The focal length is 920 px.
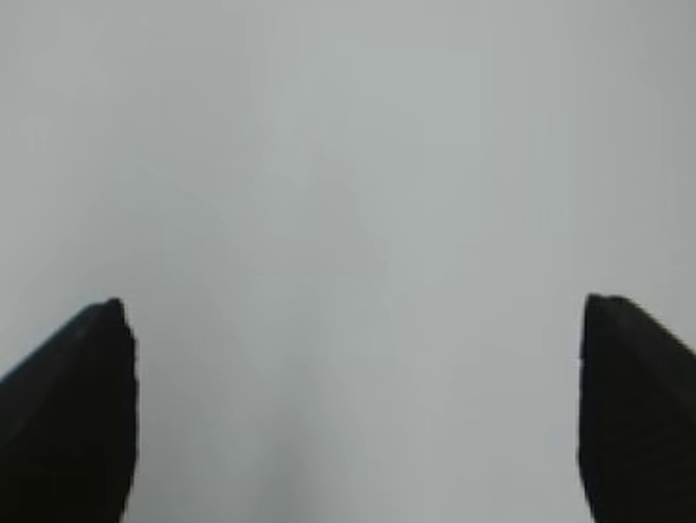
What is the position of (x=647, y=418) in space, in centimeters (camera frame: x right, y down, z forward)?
(3.1, 1.6, 9.8)

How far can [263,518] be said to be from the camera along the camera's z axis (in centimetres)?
33.7

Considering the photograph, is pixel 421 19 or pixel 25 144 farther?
pixel 421 19

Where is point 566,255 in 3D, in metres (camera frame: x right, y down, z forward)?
(0.094, -0.003, 0.396)

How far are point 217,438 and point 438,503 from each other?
83 millimetres

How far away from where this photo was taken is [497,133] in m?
0.425

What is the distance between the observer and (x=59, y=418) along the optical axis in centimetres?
9.5

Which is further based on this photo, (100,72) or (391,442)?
(100,72)

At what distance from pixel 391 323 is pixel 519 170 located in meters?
0.098

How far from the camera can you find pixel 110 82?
42.3 cm

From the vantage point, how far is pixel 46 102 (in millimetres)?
414

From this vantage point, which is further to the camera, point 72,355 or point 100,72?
point 100,72

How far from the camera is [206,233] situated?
0.389 meters

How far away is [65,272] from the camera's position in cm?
37.5

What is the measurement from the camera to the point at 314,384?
14.20 inches

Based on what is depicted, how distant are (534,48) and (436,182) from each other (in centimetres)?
9.9

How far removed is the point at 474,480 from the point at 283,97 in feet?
0.623

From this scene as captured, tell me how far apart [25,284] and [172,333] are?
2.45 inches

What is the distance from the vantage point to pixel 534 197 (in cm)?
40.9

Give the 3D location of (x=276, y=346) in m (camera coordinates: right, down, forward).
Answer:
(-0.028, 0.033, 0.367)

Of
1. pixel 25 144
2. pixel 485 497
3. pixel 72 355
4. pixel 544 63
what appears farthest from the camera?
pixel 544 63

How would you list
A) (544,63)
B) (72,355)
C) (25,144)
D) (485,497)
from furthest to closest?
(544,63) > (25,144) > (485,497) > (72,355)

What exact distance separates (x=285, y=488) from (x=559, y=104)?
0.718 feet
